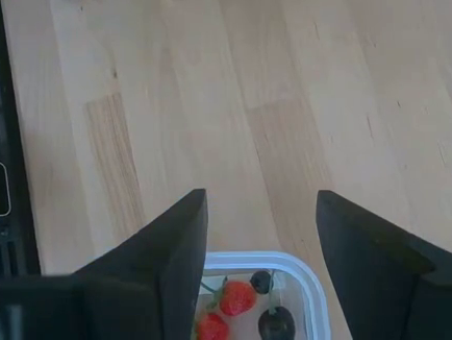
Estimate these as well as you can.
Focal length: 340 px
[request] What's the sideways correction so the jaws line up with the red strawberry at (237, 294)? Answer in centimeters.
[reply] 1.0 centimetres to the left
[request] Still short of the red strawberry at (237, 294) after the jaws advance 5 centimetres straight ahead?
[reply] yes
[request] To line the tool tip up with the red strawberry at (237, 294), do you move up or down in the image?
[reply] down
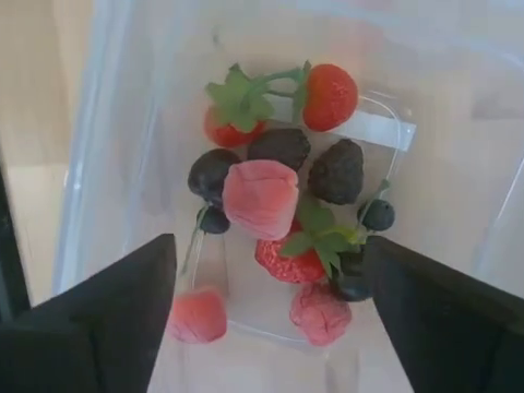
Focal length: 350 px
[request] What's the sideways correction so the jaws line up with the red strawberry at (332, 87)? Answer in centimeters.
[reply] 2.4 centimetres to the right
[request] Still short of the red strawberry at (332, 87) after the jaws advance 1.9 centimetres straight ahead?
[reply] yes
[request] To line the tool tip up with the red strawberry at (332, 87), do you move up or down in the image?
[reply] up
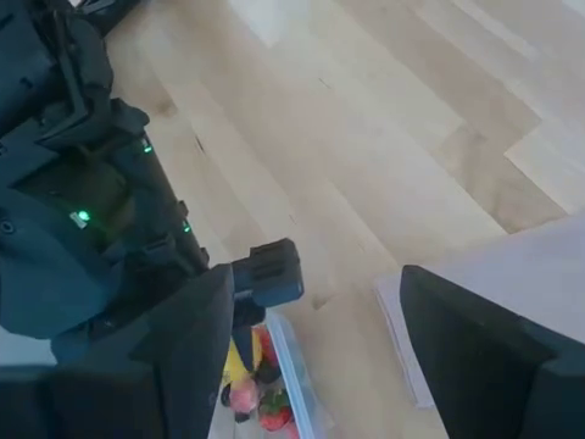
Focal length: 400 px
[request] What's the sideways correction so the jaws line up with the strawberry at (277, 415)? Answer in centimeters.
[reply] 2.2 centimetres to the left
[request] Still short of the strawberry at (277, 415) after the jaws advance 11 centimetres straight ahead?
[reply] yes
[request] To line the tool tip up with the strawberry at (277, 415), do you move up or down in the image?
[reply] down
